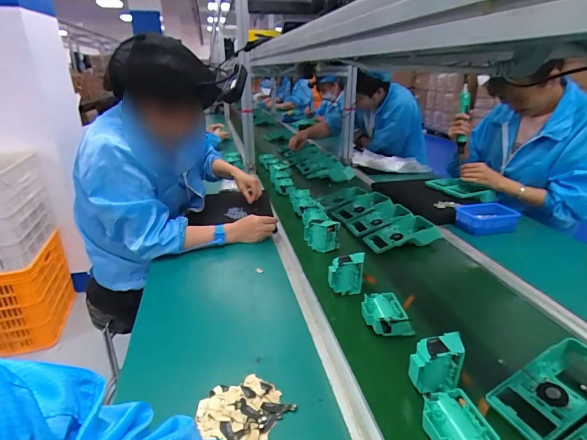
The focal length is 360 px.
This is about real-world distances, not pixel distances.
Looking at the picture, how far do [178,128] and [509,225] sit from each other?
0.91 metres

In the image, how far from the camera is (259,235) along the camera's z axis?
3.024 ft

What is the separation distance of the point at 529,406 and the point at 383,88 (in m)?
1.53

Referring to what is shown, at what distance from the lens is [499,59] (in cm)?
32.5

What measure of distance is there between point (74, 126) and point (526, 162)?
1.95 metres

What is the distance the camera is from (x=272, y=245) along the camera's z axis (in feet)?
2.92

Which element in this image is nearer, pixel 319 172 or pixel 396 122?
pixel 319 172

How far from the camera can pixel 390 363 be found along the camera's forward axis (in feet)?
1.80

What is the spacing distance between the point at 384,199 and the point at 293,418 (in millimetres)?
791

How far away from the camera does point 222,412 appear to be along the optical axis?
470mm

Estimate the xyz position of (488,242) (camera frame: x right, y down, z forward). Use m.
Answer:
(0.554, 0.063, 1.016)

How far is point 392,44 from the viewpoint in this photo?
0.33 m

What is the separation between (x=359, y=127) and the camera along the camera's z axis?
6.702ft

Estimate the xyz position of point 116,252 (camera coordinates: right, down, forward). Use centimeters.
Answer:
(-44.8, 8.3, 90.8)

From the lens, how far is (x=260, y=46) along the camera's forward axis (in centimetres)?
112.1

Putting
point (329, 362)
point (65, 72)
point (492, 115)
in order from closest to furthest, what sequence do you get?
point (329, 362)
point (492, 115)
point (65, 72)

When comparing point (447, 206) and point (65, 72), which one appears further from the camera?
point (65, 72)

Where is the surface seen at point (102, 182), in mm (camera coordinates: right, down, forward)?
(-405, -80, 758)

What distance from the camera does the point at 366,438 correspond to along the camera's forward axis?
43.7cm

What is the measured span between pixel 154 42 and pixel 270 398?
26.61 inches

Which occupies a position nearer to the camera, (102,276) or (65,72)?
(102,276)

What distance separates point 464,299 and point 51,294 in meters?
1.75

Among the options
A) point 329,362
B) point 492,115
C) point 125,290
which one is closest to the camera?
point 329,362
